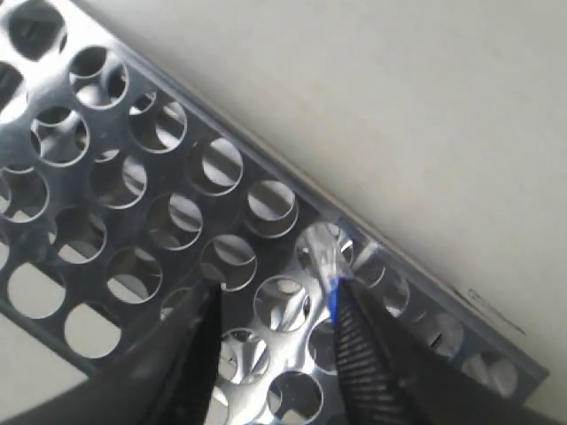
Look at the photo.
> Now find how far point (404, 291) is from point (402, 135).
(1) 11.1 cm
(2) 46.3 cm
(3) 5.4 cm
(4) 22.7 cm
1
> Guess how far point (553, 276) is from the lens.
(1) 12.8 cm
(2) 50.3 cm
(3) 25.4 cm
3
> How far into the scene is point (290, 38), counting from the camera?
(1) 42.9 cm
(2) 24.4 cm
2
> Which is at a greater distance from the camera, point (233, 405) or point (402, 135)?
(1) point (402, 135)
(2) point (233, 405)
1
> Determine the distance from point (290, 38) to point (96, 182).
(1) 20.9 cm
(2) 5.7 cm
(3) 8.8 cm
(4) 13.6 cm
4
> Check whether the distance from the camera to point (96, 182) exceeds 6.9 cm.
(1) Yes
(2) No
1
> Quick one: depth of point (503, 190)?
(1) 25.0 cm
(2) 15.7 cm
1
